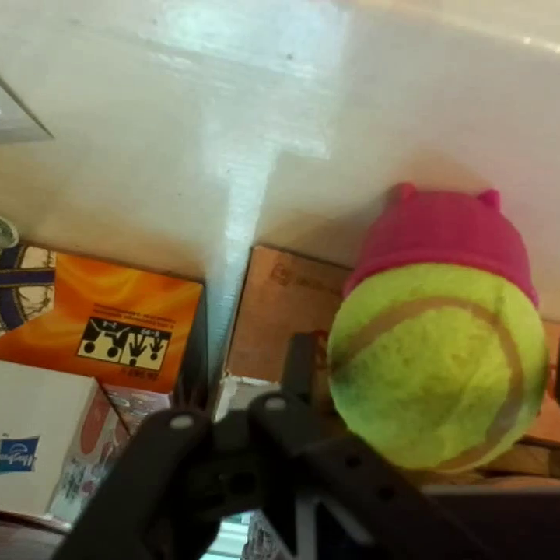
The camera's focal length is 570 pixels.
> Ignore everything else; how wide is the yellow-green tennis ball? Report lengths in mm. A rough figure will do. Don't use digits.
sixty-one millimetres
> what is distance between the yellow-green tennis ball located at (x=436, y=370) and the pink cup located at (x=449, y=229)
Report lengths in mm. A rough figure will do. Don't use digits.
forty-two millimetres
